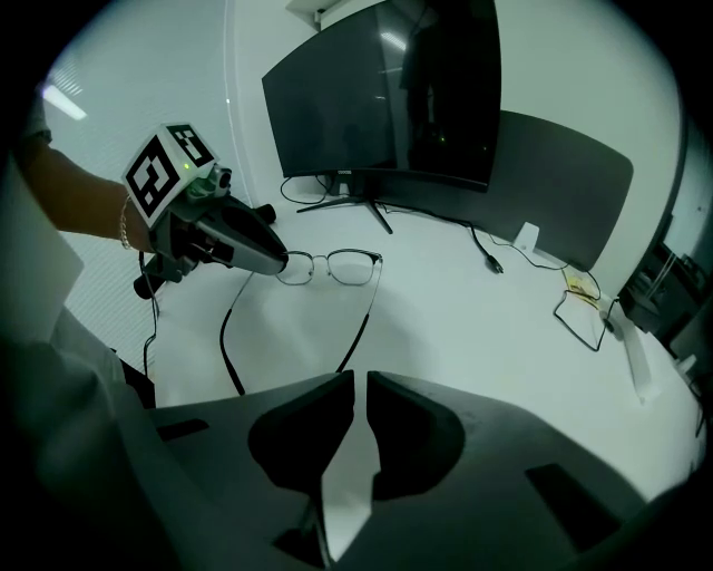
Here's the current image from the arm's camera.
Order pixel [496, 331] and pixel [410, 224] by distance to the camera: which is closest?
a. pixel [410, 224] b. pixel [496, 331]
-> b
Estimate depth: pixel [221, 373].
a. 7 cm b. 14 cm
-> b
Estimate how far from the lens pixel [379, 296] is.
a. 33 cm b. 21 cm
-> b
